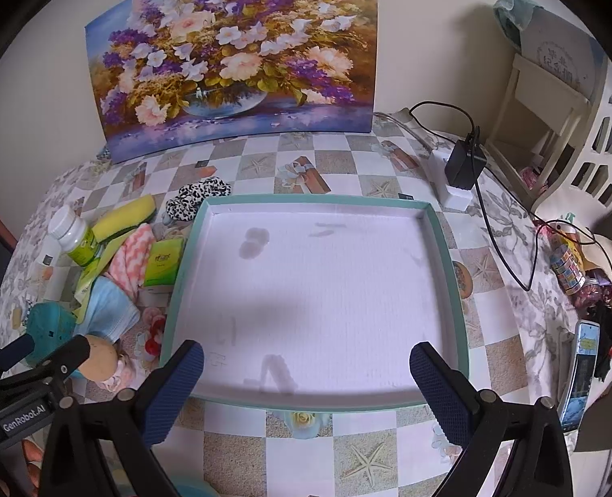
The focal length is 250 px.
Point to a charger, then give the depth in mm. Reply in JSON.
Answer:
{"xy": [465, 165], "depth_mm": 276}

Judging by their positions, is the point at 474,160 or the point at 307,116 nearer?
the point at 474,160

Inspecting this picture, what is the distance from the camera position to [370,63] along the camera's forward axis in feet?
1.13

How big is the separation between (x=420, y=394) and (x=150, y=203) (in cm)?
40.9

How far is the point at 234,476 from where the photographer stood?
147 millimetres

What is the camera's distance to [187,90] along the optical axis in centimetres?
36.3

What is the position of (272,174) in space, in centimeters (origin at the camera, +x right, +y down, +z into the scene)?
(-5.1, -11.4, 36.3)

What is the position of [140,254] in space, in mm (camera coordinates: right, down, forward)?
(-204, 3, 255)

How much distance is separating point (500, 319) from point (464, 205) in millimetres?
179

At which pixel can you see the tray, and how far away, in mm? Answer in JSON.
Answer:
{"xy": [442, 250], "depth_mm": 256}

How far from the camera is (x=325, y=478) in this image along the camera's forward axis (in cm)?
14.9

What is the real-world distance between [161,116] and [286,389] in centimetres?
52.7

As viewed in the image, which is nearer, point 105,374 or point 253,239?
point 105,374

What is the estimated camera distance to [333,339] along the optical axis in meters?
0.23

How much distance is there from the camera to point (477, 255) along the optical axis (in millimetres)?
281

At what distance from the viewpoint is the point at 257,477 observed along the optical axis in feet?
0.49

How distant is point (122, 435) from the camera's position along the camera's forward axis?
0.04 m

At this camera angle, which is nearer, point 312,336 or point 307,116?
point 312,336

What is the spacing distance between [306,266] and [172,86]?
43.3cm

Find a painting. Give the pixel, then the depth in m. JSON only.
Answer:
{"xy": [235, 62], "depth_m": 0.339}
